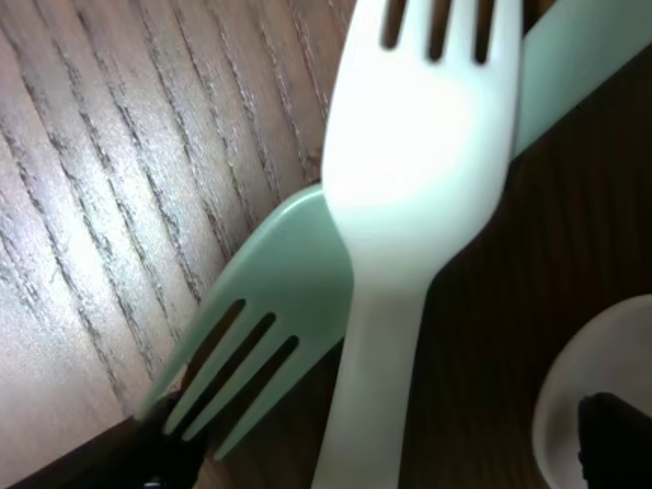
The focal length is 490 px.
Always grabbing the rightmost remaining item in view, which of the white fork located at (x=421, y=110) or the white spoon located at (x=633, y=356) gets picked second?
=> The white fork
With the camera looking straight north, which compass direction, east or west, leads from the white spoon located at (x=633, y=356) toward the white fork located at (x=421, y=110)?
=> West
